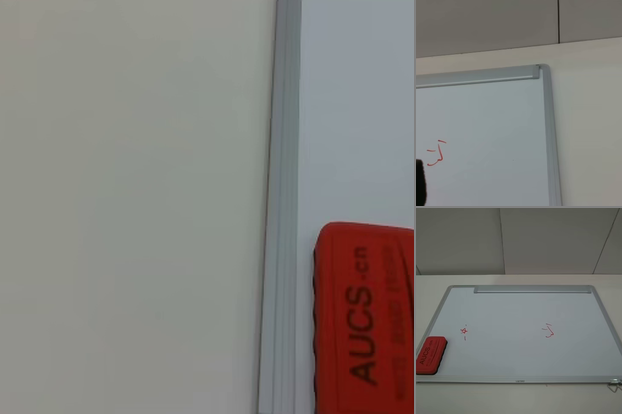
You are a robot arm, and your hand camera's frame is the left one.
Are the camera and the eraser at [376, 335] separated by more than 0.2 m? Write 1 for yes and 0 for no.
1
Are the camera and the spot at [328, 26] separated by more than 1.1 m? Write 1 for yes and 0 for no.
0
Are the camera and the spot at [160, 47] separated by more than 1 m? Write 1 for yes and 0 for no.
0
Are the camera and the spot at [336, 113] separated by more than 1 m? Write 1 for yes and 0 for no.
0
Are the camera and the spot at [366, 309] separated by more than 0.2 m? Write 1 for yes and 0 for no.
1
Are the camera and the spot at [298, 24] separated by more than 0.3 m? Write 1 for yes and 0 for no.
1
